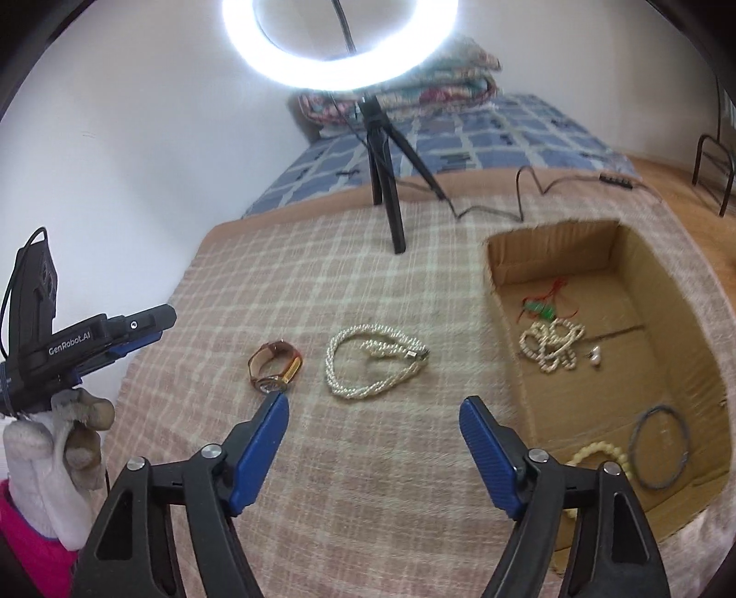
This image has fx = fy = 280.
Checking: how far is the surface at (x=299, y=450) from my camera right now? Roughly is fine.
9 inches

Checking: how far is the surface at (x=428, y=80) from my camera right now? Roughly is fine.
28 inches

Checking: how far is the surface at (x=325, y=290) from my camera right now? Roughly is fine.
14 inches

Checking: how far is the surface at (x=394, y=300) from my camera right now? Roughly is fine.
12 inches

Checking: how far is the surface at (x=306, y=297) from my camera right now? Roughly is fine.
14 inches

